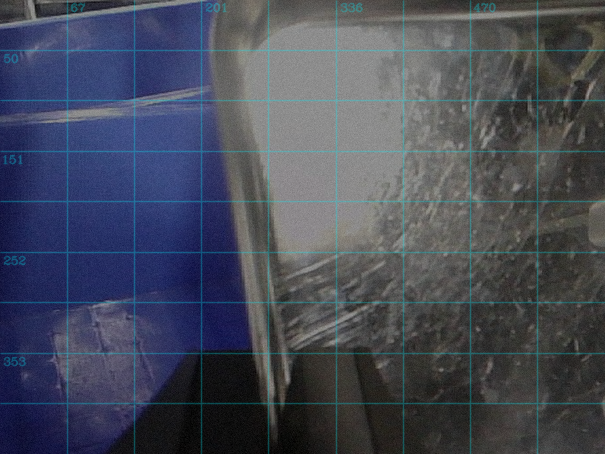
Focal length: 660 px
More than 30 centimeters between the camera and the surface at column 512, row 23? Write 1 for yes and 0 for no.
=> 0
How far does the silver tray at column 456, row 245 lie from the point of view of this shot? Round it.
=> 19 centimeters
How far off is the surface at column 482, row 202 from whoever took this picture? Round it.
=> 19 centimeters
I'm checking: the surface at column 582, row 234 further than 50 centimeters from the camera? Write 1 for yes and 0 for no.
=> 0
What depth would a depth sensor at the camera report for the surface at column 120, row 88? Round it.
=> 77 centimeters
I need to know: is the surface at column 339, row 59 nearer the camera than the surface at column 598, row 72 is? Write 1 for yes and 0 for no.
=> 1
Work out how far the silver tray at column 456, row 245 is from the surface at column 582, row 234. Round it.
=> 5 centimeters
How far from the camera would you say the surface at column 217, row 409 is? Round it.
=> 10 centimeters
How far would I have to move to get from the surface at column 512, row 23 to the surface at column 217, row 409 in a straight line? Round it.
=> 15 centimeters
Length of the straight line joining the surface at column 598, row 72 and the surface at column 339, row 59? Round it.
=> 9 centimeters
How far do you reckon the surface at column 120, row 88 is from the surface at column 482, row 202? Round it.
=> 66 centimeters
